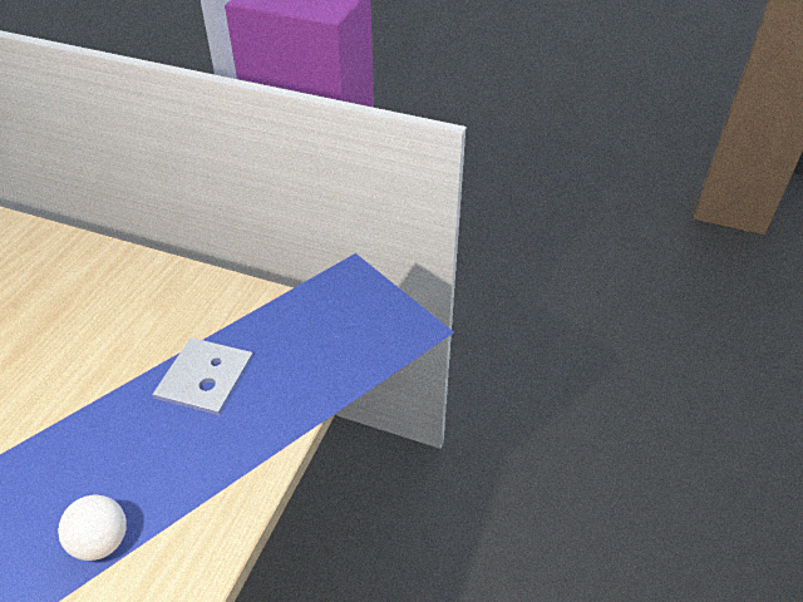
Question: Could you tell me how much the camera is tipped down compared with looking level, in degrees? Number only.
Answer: 46

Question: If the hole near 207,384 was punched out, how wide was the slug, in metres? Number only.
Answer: 0.021

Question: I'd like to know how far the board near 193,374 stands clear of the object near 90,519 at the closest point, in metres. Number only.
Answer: 0.159

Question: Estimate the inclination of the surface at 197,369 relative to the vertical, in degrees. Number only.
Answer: 90

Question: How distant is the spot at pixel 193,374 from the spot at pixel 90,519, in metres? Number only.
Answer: 0.247

